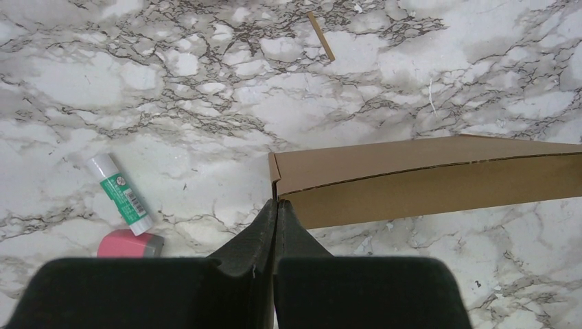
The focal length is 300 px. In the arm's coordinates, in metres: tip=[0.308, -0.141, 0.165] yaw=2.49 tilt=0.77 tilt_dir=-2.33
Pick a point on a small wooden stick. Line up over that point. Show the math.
Small wooden stick: at (309, 14)
Going straight down, the gripper lands at: (269, 170)
Gap right in the picture ≈ 0.039 m
Gap up in the picture ≈ 0.150 m
Picture right, in the arm's axes = (cos(yaw), sin(yaw)) = (cos(2.49), sin(2.49)) = (-0.795, 0.606)
Picture up, in the arm's axes = (-sin(yaw), cos(yaw)) = (-0.606, -0.795)
Move = gap right × picture right + gap up × picture up = 0.039 × (-0.795, 0.606) + 0.150 × (-0.606, -0.795) = (-0.122, -0.096) m
Goal = tip + move = (0.308, -0.141) + (-0.122, -0.096) = (0.186, -0.237) m
Distance to move = √((-0.122)² + (-0.096)²) = 0.155 m
Lined up before moving (within 0.02 m)? 0.155 ≥ 0.02, so no
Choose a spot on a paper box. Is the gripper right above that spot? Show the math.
Paper box: at (397, 179)
Going straight down, the gripper lands at: (269, 170)
Gap right in the picture ≈ 0.068 m
Gap up in the picture ≈ 0.009 m, after correcting for the viewing angle (in raw pixels, the point is below the landing spot)
Picture right, in the arm's axes = (cos(yaw), sin(yaw)) = (cos(2.49), sin(2.49)) = (-0.795, 0.606)
Picture up, in the arm's axes = (-sin(yaw), cos(yaw)) = (-0.606, -0.795)
Move = gap right × picture right + gap up × picture up = 0.068 × (-0.795, 0.606) + 0.009 × (-0.606, -0.795) = (-0.060, 0.034) m
Goal = tip + move = (0.308, -0.141) + (-0.060, 0.034) = (0.248, -0.107) m
Distance to move = √((-0.060)² + 0.034²) = 0.069 m
Lined up (within 0.02 m)? 0.069 ≥ 0.02, so no
